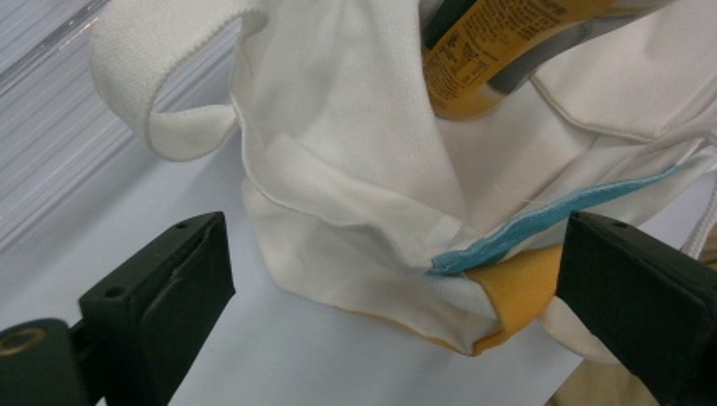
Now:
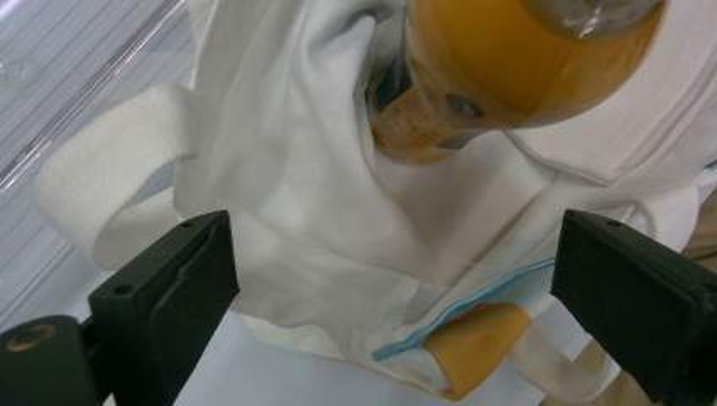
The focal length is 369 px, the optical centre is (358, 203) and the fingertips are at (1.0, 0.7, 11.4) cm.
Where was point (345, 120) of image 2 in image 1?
[409, 30]
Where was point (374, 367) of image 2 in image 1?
[400, 321]
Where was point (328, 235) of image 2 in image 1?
[371, 167]
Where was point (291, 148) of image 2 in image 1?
[340, 72]
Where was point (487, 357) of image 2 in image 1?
[538, 294]
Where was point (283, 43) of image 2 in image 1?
out of view
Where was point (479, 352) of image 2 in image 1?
[531, 287]
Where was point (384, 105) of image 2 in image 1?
[435, 41]
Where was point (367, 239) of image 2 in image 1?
[414, 168]
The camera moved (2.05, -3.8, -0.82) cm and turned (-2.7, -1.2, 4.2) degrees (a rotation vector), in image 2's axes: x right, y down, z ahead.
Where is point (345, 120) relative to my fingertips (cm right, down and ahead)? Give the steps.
Match in image 1: (409, 30)
Lens distortion: small
Corrected for the turn = (409, 30) rotated by (2.7, 1.2, -4.2) degrees = (404, 4)
Shift in y = 4 − 120 = -116 px
Pixels from centre = 4 − 203 = -199 px
Depth = (focal length × move down − pixels from centre × move ahead) ÷ shift = (369 × (-3.8) − (-199) × (-0.82)) ÷ (-116) = (-1402.2 − 163.18) ÷ (-116) = -1565.38 ÷ (-116) = 13.5 cm
Right of the camera = (x − centre x) × depth ÷ focal length = (345 − 358) × 13.5 ÷ 369 = -0.5 cm
Down from the camera = (y − centre y) × depth ÷ focal length = (120 − 203) × 13.5 ÷ 369 = -3.0 cm
Offset = (right, down, depth) − fingertips = (-0.5, -3.0, 13.5) − (1.0, 0.7, 11.4) = (-1.5, -3.7, 2.1) cm
Between the fingers? no
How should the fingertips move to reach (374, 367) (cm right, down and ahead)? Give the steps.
Match in image 1: (400, 321)
Lens distortion: small
Corrected for the turn = (400, 321) rotated by (2.7, 1.2, -4.2) degrees = (415, 299)
Shift in y = 299 − 367 = -68 px
Pixels from centre = 299 − 203 = 96 px
Depth = (focal length × move down − pixels from centre × move ahead) ÷ shift = (369 × (-3.8) − 96 × (-0.82)) ÷ (-68) = (-1402.2 − (-78.72)) ÷ (-68) = -1323.48 ÷ (-68) = 19.5 cm
Right of the camera = (x − centre x) × depth ÷ focal length = (374 − 358) × 19.5 ÷ 369 = 0.8 cm
Down from the camera = (y − centre y) × depth ÷ focal length = (367 − 203) × 19.5 ÷ 369 = 8.7 cm
Offset = (right, down, depth) − fingertips = (0.8, 8.7, 19.5) − (1.0, 0.7, 11.4) = (-0.2, 8.0, 8.1) cm
Between the fingers? no
